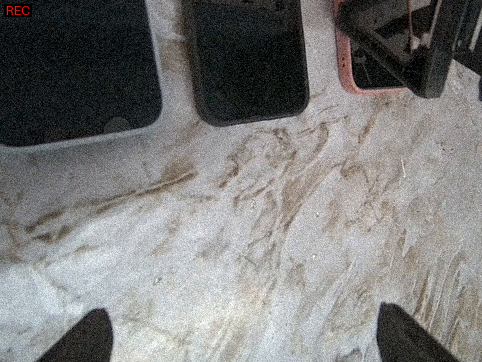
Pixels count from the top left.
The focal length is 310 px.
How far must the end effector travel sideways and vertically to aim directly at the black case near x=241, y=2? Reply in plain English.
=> That's 0.0 cm to the left and 7.9 cm up.
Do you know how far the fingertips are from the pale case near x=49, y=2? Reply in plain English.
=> 14.0 cm from the fingertips.
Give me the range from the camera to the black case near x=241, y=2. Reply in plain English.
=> That's 16.9 cm.
